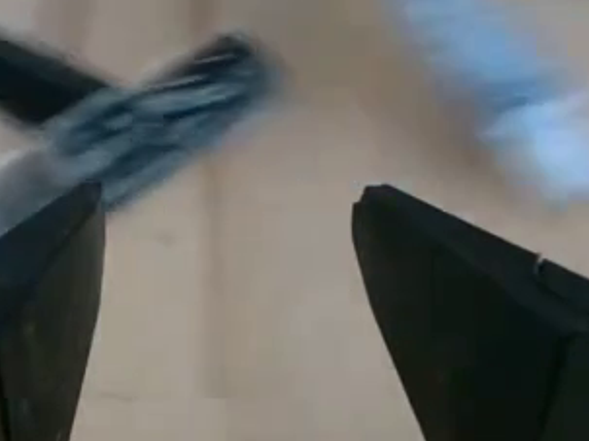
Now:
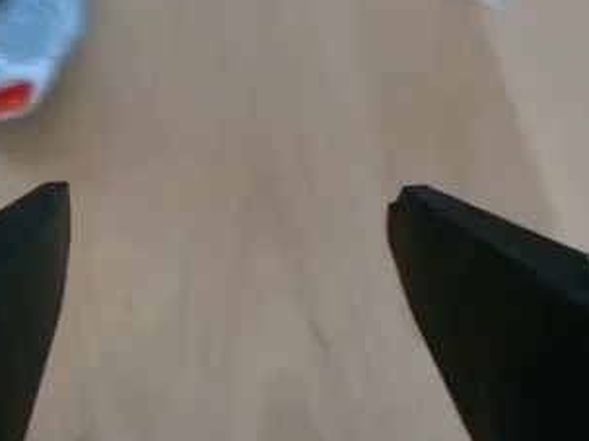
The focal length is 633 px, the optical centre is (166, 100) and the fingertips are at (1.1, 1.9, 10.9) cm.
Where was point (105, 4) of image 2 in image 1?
[385, 95]
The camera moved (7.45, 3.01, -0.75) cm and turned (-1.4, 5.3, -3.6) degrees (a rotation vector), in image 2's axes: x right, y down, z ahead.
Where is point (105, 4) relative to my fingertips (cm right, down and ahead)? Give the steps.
In image 1: (385, 95)
Lens distortion: small
Without the rotation = (385, 95) rotated by (1.4, -5.3, 3.6) degrees = (322, 91)
Shift in x = 322 - 105 = 217 px
Pixels from centre = 322 - 166 = 156 px
Depth = (focal length × move right - pixels from centre × move ahead) / shift = (633 × 7.45 - 156 × (-0.75)) / 217 = (4715.85 - (-117)) / 217 = 4832.85 / 217 = 22.3 cm
Right of the camera = (x - centre x) × depth / focal length = (105 - 166) × 22.3 / 633 = -2.1 cm
Down from the camera = (y - centre y) × depth / focal length = (4 - 100) × 22.3 / 633 = -3.4 cm
From the fingertips = (right, down, depth) - fingertips = (-2.1, -3.4, 22.3) - (1.1, 1.9, 10.9) = (-3.2, -5.3, 11.4) cm
Is that point where the fingertips would close? no
